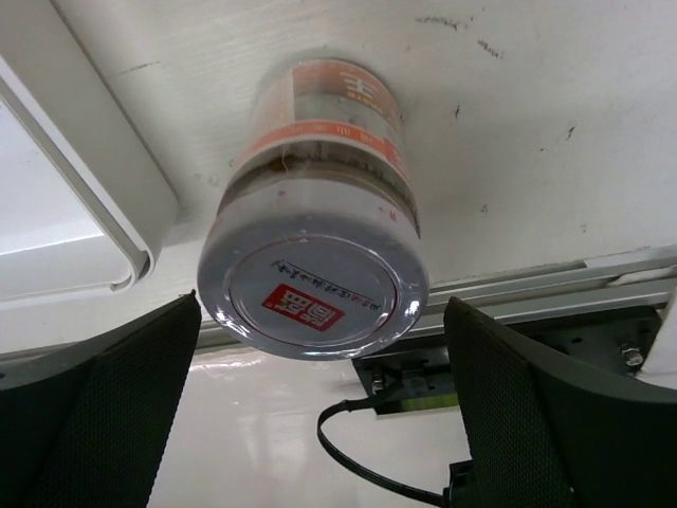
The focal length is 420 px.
What's the depth of the spot at <640, 291> in this frame?
(a) 255 millimeters
(b) 98 millimeters
(c) 61 millimeters
(d) 158 millimeters
a
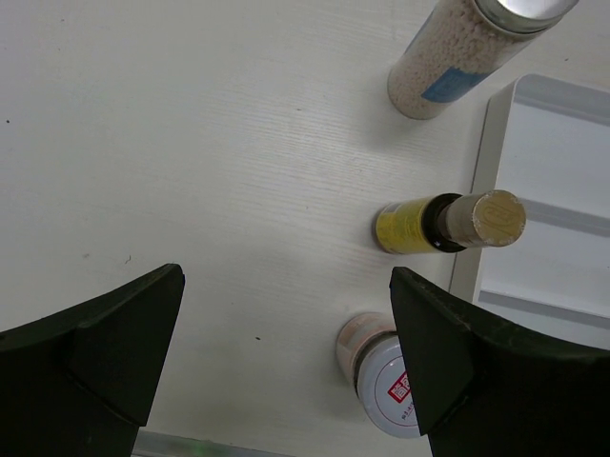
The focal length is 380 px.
What's the depth of the spot at <332, 208> in this frame?
(a) 520 millimeters
(b) 201 millimeters
(c) 836 millimeters
(d) 323 millimeters
d
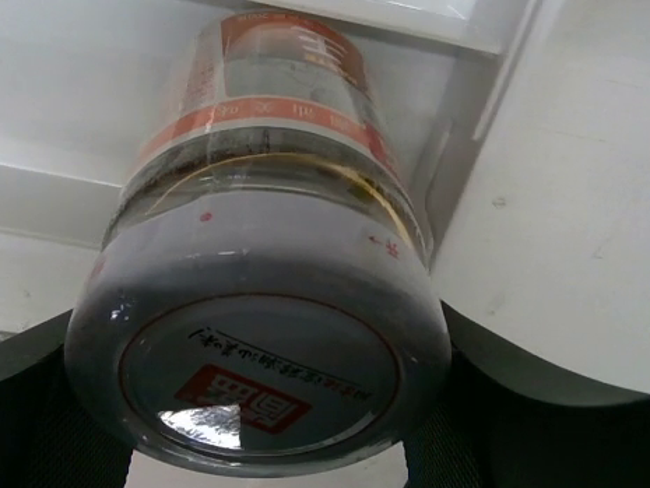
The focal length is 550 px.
What's the depth of the spot at <629, 374> in this frame?
(a) 1144 millimeters
(b) 2350 millimeters
(c) 271 millimeters
(d) 557 millimeters
c
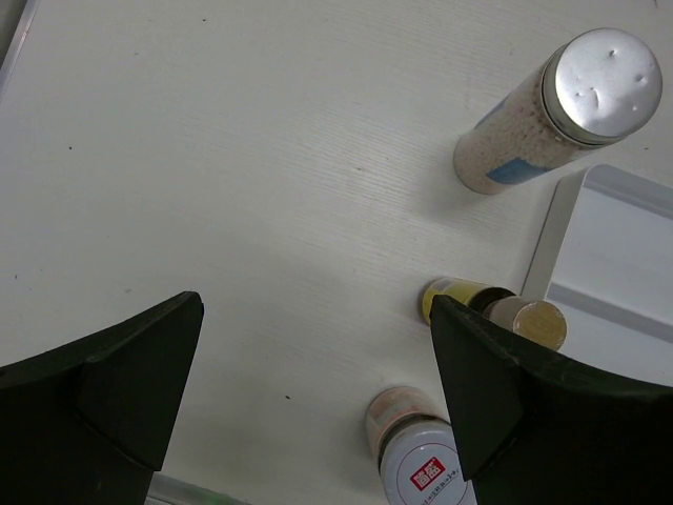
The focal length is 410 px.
What's the depth of the spot at <267, 334> in this frame?
(a) 221 millimeters
(b) 341 millimeters
b
